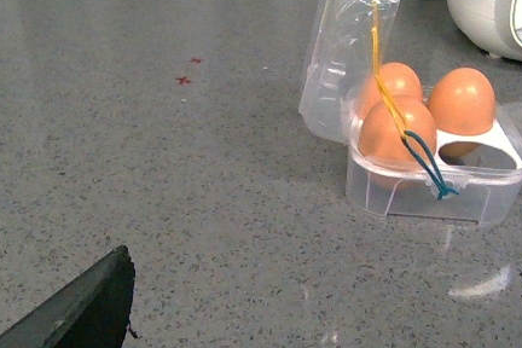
Do I correct left or right to get aligned with the egg at (x=401, y=80)?
right
Camera distance of the egg at (x=401, y=80), in metres? Roughly is fine.
0.29
